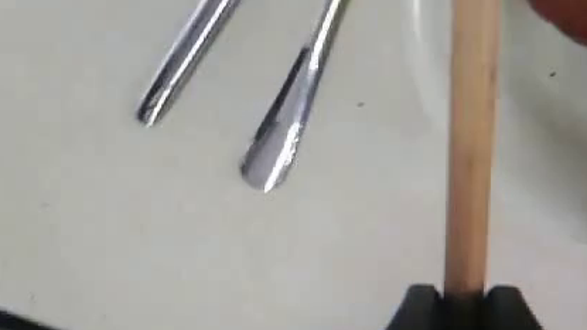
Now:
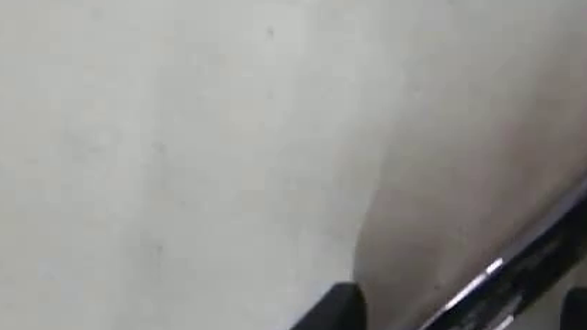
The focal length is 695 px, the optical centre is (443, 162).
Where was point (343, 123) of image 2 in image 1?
out of view
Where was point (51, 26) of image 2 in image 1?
out of view
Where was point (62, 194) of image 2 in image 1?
out of view
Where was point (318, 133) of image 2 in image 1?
out of view
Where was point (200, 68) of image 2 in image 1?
out of view
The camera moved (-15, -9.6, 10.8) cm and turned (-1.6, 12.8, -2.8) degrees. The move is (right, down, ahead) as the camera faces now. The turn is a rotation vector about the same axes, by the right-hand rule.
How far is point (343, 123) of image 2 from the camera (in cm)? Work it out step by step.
Same point in image 1: out of view, so can't triangulate
Estimated depth ≈ 12.1 cm
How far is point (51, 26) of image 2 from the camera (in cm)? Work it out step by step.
Same point in image 1: out of view, so can't triangulate
Estimated depth ≈ 12.1 cm
